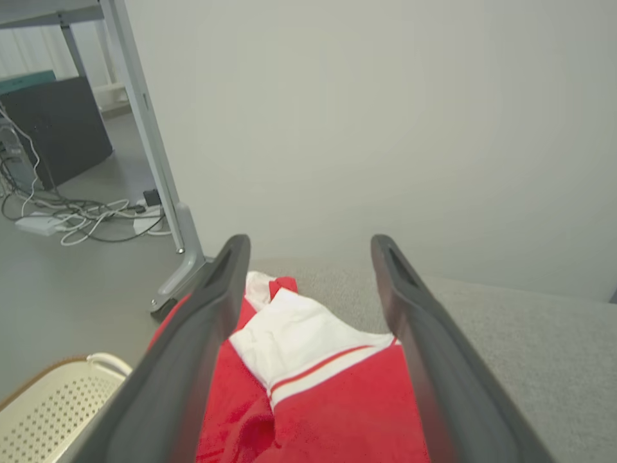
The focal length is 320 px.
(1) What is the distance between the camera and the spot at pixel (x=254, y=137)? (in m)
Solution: 0.647m, roughly.
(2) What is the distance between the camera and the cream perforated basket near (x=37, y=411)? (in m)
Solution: 0.523m, roughly.
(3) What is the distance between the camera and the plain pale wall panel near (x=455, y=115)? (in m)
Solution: 0.490m, roughly.
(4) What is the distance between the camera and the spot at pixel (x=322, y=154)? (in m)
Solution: 0.611m, roughly.
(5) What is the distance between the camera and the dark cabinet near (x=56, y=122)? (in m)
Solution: 1.510m, roughly.
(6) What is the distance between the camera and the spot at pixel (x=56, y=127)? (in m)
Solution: 1.519m, roughly.
